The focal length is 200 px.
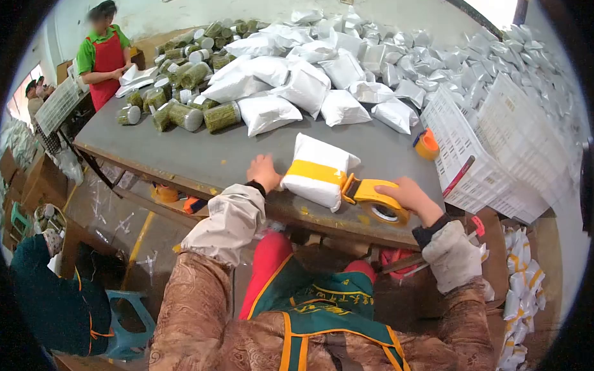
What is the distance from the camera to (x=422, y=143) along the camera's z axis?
687 millimetres

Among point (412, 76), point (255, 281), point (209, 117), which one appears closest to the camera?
point (255, 281)

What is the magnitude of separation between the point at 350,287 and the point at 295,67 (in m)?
0.79

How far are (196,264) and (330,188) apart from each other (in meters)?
0.34

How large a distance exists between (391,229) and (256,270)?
0.45m

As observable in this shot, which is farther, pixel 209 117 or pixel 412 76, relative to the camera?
pixel 412 76

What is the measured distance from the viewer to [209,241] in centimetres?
28.5

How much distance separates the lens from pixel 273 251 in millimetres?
631

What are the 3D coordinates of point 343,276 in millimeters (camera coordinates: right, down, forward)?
(166, 322, 629)

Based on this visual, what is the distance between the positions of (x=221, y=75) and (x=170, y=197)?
2.137ft

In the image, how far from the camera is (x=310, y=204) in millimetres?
521

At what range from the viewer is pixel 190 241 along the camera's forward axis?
11.09 inches

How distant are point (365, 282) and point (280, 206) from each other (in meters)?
0.41

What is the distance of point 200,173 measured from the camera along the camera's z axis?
0.59 metres

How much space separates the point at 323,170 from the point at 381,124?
0.47m

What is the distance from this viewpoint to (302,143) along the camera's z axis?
0.55m

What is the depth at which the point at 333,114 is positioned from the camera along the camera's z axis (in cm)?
66.4

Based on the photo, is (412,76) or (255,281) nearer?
(255,281)

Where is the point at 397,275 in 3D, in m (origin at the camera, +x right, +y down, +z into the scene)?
(0.633, 0.565, 1.023)

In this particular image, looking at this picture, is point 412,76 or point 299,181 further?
point 412,76

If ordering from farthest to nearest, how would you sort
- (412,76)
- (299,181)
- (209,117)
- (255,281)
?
(412,76) > (209,117) > (255,281) > (299,181)

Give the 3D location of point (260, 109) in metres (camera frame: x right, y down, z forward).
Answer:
(-0.120, -0.249, 0.606)

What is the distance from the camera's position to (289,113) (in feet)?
2.09
